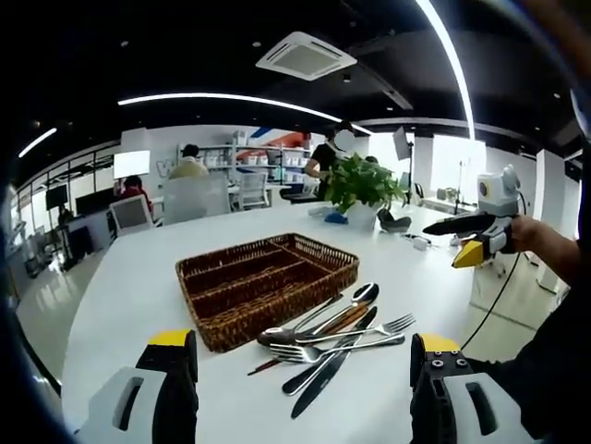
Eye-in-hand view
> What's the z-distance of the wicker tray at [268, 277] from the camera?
350 millimetres
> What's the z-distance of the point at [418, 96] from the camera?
2475 millimetres
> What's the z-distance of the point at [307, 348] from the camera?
238 millimetres
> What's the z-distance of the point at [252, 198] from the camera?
2787 millimetres
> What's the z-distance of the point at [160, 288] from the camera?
335 millimetres
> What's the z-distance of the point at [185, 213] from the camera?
1014 millimetres
